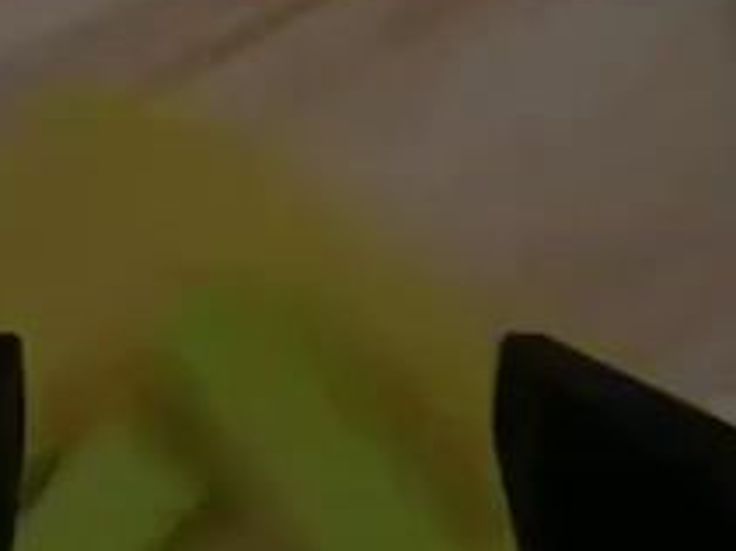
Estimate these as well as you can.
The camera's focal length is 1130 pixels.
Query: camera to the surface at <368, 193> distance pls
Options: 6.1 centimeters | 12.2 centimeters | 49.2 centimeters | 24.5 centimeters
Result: 24.5 centimeters
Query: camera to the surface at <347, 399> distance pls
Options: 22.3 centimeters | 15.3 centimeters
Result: 22.3 centimeters
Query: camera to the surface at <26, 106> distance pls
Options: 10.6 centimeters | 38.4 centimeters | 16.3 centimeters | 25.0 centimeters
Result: 25.0 centimeters
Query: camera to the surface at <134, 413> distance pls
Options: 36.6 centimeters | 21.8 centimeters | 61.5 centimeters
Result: 21.8 centimeters
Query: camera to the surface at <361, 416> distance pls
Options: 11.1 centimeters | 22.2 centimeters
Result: 22.2 centimeters
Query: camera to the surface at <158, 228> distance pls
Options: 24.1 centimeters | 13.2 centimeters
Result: 24.1 centimeters
